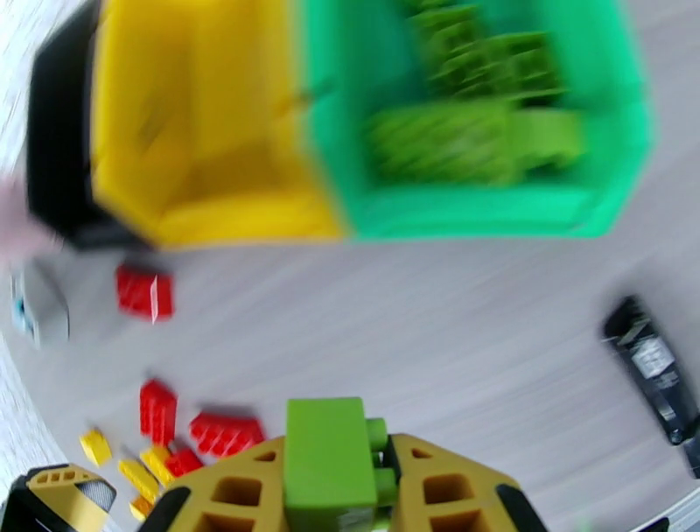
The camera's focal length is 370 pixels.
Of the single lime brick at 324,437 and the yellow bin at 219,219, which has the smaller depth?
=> the single lime brick
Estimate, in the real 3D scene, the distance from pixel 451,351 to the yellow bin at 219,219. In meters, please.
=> 0.143 meters
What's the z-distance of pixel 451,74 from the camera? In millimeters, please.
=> 150 millimeters
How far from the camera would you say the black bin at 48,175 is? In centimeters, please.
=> 20.0 centimeters
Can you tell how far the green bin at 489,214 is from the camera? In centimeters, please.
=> 14.1 centimeters
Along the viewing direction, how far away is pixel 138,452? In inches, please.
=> 13.7 inches
